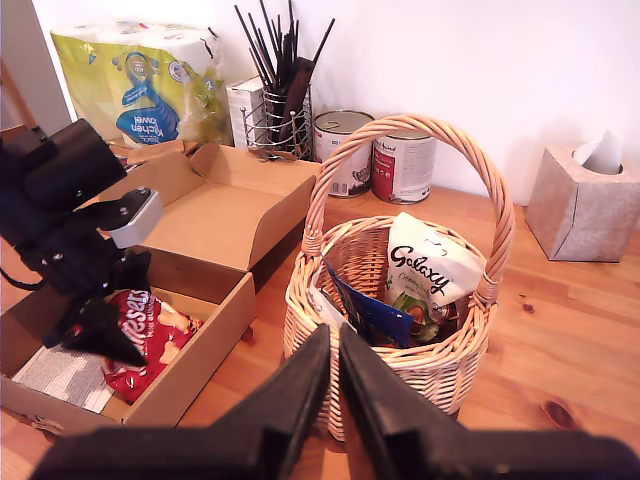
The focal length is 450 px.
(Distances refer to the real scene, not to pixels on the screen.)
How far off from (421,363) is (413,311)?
0.468 feet

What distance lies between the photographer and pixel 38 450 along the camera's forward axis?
1.319 ft

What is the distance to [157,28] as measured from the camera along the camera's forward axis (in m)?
0.869

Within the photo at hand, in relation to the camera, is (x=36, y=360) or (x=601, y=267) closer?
(x=36, y=360)

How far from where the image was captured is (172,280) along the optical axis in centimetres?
57.7

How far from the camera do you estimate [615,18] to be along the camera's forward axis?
583 millimetres

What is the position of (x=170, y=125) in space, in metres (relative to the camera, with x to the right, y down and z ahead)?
(-0.300, -0.225, 0.873)

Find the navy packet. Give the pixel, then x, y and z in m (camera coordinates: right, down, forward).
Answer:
(366, 310), at (0.031, 0.054, 0.357)

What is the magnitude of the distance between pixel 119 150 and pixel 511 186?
746 mm

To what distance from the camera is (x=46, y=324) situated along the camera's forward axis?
49.2cm

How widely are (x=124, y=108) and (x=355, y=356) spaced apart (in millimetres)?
908

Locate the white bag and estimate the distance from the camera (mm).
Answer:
(426, 270), 438 mm

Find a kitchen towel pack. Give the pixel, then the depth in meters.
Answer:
(140, 84), 0.827 meters

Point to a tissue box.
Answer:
(581, 200)

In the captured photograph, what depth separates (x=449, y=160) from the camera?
2.589 ft

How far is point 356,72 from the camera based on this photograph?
2.555 feet

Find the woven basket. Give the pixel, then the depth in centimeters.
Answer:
[401,330], 33.6 centimeters

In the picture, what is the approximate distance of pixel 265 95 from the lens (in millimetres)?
790

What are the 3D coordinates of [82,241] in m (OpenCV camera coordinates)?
(-0.199, -0.001, 0.371)

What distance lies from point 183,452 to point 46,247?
0.360 metres

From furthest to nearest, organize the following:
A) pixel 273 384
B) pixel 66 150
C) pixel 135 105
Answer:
pixel 135 105
pixel 66 150
pixel 273 384

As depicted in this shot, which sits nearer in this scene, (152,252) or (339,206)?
(152,252)
